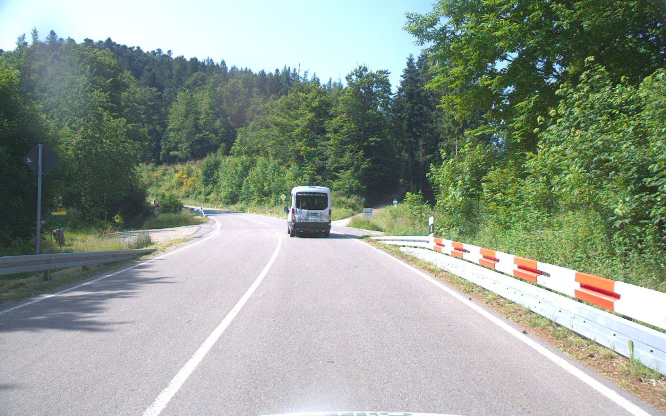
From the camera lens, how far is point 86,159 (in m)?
50.9

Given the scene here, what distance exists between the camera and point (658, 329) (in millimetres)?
5323

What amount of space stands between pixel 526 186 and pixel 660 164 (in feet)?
22.6

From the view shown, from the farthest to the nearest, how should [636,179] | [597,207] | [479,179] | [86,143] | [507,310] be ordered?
[86,143], [479,179], [597,207], [636,179], [507,310]

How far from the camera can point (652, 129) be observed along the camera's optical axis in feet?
35.7

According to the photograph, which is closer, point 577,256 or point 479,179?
point 577,256

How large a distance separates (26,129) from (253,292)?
19276 millimetres

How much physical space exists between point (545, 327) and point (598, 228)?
3.87 m

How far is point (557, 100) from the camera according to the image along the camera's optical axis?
53.5 feet

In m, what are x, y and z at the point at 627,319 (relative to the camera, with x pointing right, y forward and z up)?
(3.02, 5.85, -1.15)

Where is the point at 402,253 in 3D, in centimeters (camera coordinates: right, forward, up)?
(203, 1792, -148)

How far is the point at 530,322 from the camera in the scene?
7.48 meters

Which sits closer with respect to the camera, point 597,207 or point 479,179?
point 597,207

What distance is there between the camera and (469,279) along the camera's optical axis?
37.6 ft

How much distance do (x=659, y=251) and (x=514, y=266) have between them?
2.48 meters

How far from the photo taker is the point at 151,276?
12771mm

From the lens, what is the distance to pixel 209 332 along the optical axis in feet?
22.4

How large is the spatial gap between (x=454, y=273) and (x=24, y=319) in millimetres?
8237

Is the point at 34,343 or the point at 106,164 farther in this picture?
the point at 106,164

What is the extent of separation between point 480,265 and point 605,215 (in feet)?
7.99

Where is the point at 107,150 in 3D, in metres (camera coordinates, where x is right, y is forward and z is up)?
(-20.88, 50.50, 4.63)

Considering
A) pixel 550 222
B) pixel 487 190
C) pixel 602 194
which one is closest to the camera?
pixel 602 194

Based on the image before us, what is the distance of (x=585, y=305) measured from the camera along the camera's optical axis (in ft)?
22.1
